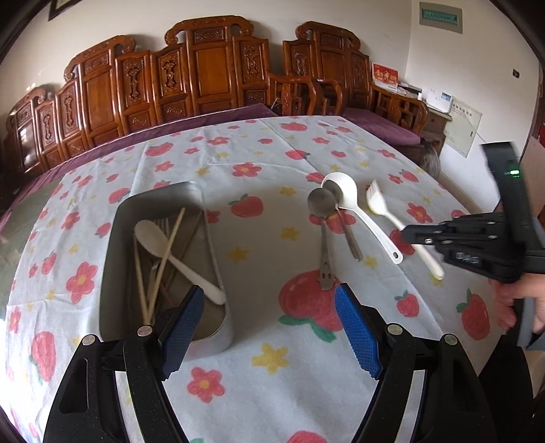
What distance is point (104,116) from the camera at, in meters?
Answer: About 0.852 meters
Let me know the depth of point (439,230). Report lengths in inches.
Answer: About 6.8 inches
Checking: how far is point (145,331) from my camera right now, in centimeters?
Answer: About 6.6 centimeters
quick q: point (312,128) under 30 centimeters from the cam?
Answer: No
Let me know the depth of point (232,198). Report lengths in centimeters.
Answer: About 33.1 centimeters
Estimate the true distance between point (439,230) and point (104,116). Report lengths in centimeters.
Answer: About 149.2 centimeters
